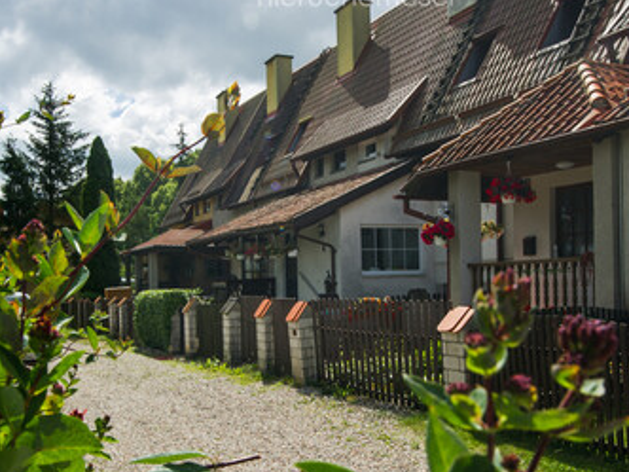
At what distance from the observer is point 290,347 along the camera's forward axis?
37.6ft

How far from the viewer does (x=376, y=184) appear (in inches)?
677

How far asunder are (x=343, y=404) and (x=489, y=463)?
9.28 meters

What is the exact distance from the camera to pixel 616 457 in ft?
20.8

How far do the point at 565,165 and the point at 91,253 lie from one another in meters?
11.3

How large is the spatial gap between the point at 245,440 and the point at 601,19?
10613mm

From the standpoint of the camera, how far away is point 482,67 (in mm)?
16527

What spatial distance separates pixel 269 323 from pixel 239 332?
5.56 ft

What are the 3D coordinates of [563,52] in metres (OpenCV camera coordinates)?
(4.89, -3.58, 13.94)

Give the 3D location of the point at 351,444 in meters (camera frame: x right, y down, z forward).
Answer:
(0.40, 2.25, 7.27)

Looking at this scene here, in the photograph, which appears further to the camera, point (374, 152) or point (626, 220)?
point (374, 152)

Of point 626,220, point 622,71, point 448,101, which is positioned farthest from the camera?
point 448,101

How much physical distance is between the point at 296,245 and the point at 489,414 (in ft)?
59.0

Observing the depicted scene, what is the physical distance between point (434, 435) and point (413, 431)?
759 cm

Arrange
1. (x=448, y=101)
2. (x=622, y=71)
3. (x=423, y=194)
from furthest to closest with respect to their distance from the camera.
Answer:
1. (x=448, y=101)
2. (x=423, y=194)
3. (x=622, y=71)

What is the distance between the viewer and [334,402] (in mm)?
9634

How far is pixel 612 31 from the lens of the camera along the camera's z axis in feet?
39.2

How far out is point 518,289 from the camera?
529mm

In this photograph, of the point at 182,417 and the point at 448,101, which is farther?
the point at 448,101

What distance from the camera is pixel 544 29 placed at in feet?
49.2

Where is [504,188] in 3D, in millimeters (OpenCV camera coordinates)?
(2919, -712, 10719)

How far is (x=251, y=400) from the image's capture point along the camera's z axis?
32.9 ft

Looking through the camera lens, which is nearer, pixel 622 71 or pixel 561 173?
pixel 622 71
